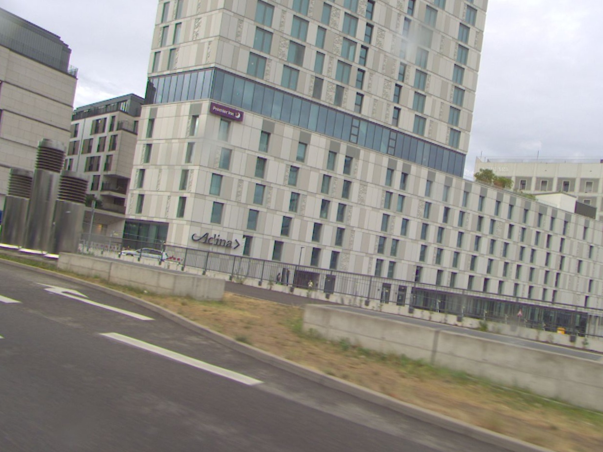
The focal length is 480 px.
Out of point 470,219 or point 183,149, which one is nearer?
point 183,149

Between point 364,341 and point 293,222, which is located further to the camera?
point 293,222

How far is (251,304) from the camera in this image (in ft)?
49.4

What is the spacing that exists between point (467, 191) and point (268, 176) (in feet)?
100

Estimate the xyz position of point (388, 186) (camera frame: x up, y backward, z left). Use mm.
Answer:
(5040, -63266, -11540)

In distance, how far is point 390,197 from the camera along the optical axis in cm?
6364

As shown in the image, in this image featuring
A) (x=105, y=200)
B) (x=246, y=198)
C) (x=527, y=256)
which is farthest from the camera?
(x=105, y=200)

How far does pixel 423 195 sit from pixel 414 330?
194 feet

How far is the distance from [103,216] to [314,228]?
112 ft

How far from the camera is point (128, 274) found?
45.4 feet

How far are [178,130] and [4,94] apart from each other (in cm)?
2406

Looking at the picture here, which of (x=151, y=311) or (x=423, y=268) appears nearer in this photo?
(x=151, y=311)

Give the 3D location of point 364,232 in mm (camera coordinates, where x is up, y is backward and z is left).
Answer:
(-828, -61625, -8197)

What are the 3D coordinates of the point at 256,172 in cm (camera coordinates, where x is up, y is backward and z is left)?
(575, -5639, 495)

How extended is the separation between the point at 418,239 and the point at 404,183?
7.60 metres

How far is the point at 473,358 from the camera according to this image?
7735 mm

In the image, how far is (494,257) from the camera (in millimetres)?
71032

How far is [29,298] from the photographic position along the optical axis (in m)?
10.1

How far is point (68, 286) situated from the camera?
12796 mm

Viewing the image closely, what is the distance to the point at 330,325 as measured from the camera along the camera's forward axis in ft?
31.4

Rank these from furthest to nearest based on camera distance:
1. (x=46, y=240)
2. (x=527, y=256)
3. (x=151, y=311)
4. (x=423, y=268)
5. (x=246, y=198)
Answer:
(x=527, y=256) → (x=423, y=268) → (x=246, y=198) → (x=46, y=240) → (x=151, y=311)

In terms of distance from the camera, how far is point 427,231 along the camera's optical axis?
216 ft

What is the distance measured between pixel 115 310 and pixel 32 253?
10334 millimetres
